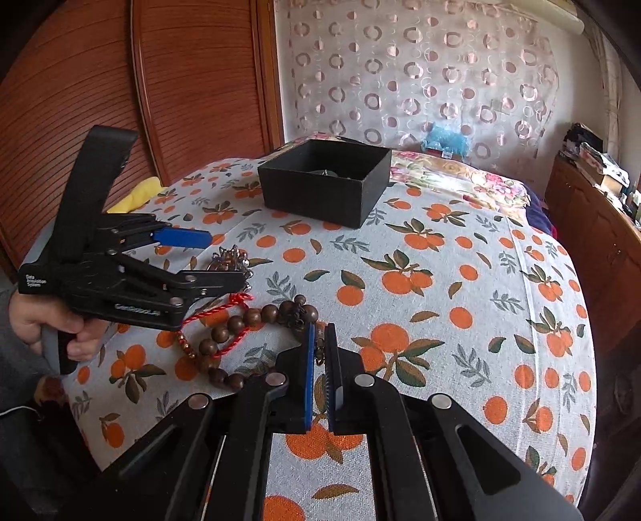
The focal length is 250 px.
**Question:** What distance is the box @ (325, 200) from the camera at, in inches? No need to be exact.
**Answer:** 10 inches

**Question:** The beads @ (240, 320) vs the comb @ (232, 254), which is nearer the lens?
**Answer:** the beads

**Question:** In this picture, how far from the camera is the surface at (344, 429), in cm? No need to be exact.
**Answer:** 7 centimeters

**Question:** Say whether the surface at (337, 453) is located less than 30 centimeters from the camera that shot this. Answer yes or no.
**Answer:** yes

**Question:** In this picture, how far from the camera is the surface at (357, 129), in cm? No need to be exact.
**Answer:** 189 centimeters

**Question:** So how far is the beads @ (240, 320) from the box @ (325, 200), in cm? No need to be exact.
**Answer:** 15 centimeters

